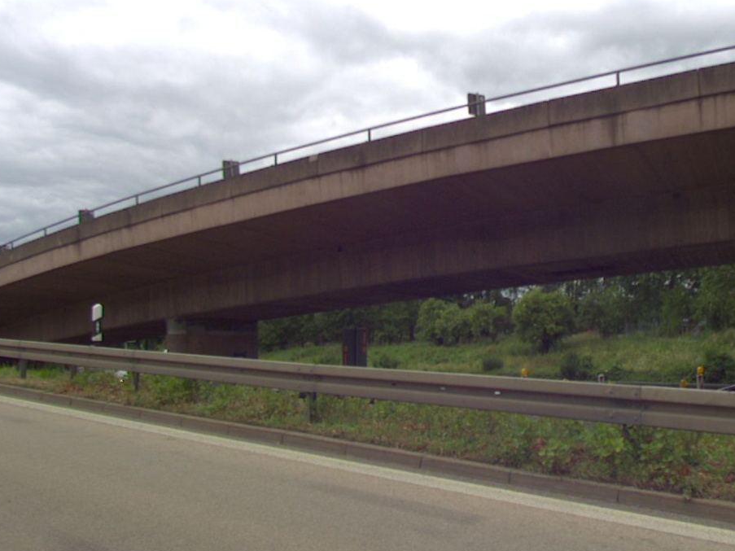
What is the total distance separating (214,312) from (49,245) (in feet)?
19.0

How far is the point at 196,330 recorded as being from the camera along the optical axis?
30710mm

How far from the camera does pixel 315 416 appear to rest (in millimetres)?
9944

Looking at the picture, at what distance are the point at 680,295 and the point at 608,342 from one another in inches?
311

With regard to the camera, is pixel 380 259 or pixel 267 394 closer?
pixel 267 394

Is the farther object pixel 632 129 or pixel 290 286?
pixel 290 286

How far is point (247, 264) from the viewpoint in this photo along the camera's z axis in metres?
27.0

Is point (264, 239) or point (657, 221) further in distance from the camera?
point (264, 239)

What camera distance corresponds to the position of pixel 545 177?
1811 centimetres

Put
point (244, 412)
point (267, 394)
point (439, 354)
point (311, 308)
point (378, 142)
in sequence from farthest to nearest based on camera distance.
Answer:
point (439, 354) → point (311, 308) → point (378, 142) → point (267, 394) → point (244, 412)

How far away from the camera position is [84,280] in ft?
98.0

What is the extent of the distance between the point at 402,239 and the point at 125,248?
8375mm

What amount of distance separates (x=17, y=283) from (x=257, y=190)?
44.4ft

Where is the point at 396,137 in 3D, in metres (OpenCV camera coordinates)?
(0.70, -3.04, 18.59)

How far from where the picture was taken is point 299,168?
20.3 m

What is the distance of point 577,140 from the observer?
1628 cm

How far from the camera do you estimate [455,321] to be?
2993 inches

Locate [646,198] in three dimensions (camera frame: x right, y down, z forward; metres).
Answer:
(6.84, -1.83, 19.44)

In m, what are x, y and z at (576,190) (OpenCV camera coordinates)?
(4.98, -1.95, 19.05)

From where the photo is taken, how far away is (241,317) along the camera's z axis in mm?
29628

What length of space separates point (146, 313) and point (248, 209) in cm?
1191

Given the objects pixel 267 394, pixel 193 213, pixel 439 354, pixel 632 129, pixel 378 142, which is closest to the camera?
pixel 267 394

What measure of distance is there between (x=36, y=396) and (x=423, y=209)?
34.7 feet
